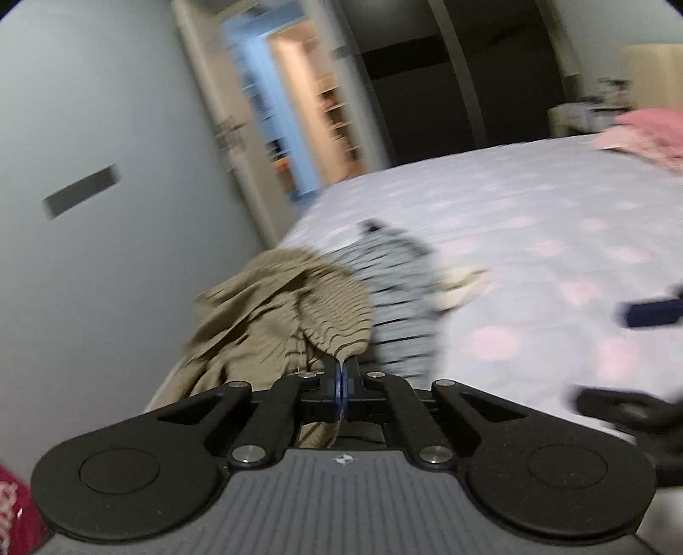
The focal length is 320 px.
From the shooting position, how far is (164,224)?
1.328 meters

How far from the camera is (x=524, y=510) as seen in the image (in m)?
0.039

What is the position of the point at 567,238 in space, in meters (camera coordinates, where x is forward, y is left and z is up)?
(0.496, -0.421, 0.096)

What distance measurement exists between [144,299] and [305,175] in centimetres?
234.4

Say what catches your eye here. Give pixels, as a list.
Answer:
- tan striped shirt [295, 316]

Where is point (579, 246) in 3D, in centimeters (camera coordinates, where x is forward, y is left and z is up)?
(46.4, -42.3, 7.9)

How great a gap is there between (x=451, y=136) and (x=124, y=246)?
203.3cm

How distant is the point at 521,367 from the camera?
1.063 ft

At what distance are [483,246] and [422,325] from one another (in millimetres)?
321

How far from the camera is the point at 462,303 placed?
0.458 m

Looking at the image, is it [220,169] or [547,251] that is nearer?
[547,251]

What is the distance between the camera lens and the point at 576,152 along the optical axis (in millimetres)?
891

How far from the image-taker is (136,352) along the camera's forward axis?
3.706ft

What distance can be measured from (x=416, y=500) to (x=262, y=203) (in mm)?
1888

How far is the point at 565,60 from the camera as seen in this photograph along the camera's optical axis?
140.0cm

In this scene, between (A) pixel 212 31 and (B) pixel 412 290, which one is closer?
(B) pixel 412 290

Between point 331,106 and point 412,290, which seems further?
point 331,106

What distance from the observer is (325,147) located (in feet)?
10.028
